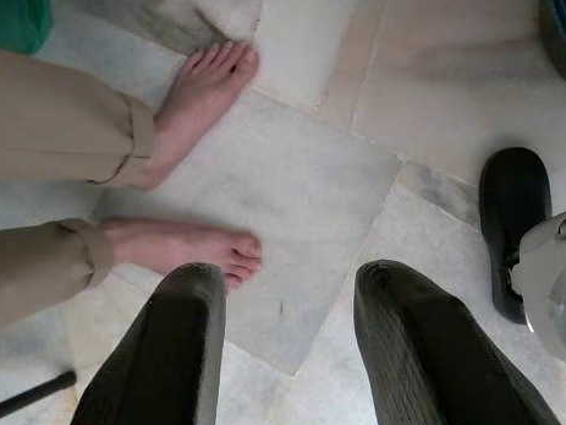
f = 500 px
nearer to lens (the point at (187, 214) / the point at (139, 141))	point at (139, 141)
d(the point at (514, 76), the point at (280, 45)) (cm)	27.8
depth to the point at (280, 45) (cm)	64.2
how much farther the point at (514, 76) is than the point at (127, 338) (cm)	52.0
the point at (540, 325) z distance from camera (cm)	41.7
measured depth of the point at (307, 54) (cm)	63.6
